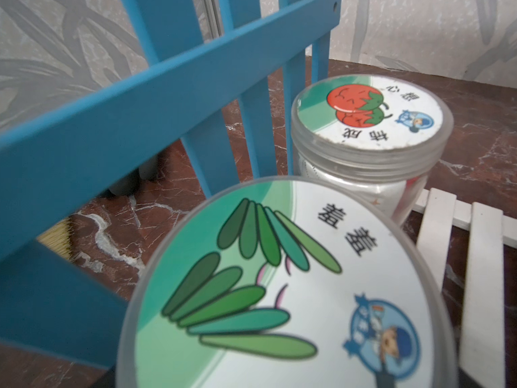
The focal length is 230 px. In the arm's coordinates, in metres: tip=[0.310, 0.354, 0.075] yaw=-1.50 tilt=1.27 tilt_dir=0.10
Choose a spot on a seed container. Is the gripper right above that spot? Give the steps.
Seed container: pixel (282, 298)
Spot straight below the gripper: (285, 317)
Error right in the picture ≈ 0.003 m
Error up in the picture ≈ -0.009 m (measured parallel to the ground, though from here the point appears above the landing spot)
Picture right, in the arm's axes = (cos(yaw), sin(yaw)) = (cos(-1.50), sin(-1.50)) = (0.071, -0.997)
Picture up, in the arm's axes = (-sin(yaw), cos(yaw)) = (0.997, 0.071)
Move = error right × picture right + error up × picture up = 0.003 × (0.071, -0.997) + (-0.009) × (0.997, 0.071) = (-0.009, -0.004) m
Target = tip + move = (0.310, 0.354) + (-0.009, -0.004) = (0.301, 0.350) m
Distance to move = √((-0.009)² + (-0.004)²) = 0.010 m
Lined up (within 0.02 m)? 0.010 < 0.02, so yes
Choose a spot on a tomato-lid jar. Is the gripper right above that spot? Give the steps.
Tomato-lid jar: pixel (370, 113)
Spot straight below the gripper: (285, 317)
Error right in the picture ≈ 0.050 m
Error up in the picture ≈ 0.079 m
Picture right, in the arm's axes = (cos(yaw), sin(yaw)) = (cos(-1.50), sin(-1.50)) = (0.071, -0.997)
Picture up, in the arm's axes = (-sin(yaw), cos(yaw)) = (0.997, 0.071)
Move = error right × picture right + error up × picture up = 0.050 × (0.071, -0.997) + 0.079 × (0.997, 0.071) = (0.082, -0.044) m
Target = tip + move = (0.310, 0.354) + (0.082, -0.044) = (0.392, 0.310) m
Distance to move = √(0.082² + (-0.044)²) = 0.093 m
Lined up (within 0.02 m)? 0.093 ≥ 0.02, so no
